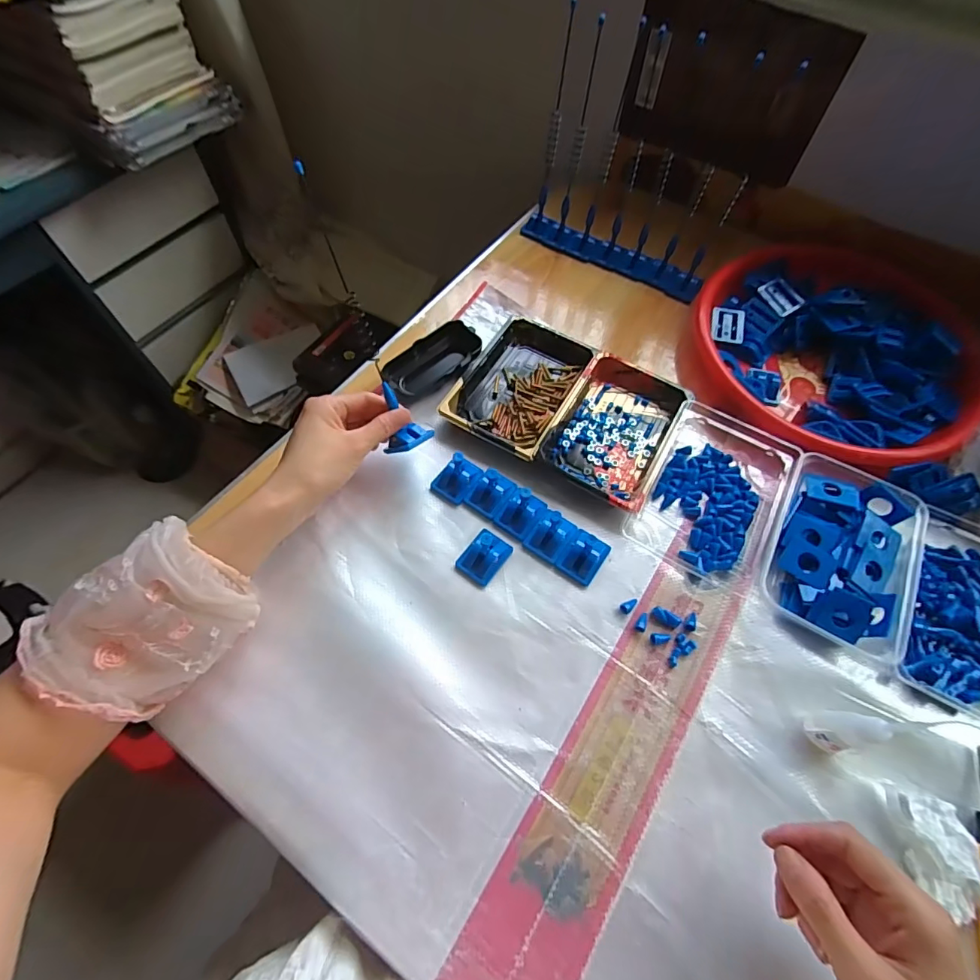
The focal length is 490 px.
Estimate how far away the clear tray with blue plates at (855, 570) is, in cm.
42.9
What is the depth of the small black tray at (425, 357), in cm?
52.2
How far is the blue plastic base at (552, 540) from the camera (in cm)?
43.9
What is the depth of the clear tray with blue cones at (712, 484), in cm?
46.2
